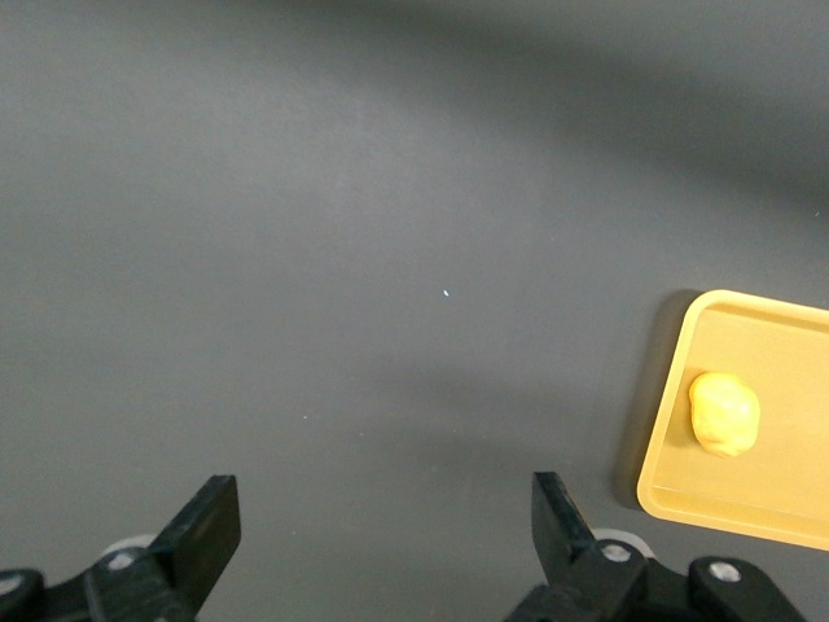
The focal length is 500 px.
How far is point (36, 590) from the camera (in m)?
0.098
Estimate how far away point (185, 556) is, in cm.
11.7
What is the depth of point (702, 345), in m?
0.557
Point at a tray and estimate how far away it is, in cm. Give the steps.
Position in the image: (667, 452)
Opposite edges: (730, 531), (774, 300)
Apparent size = √((774 − 730)² + (531 − 300)²) = 235 px
Physical size ≈ 26.5 cm
Depth = focal length × physical size / apparent size = 500 × 26.5 / 235 = 56.4 cm
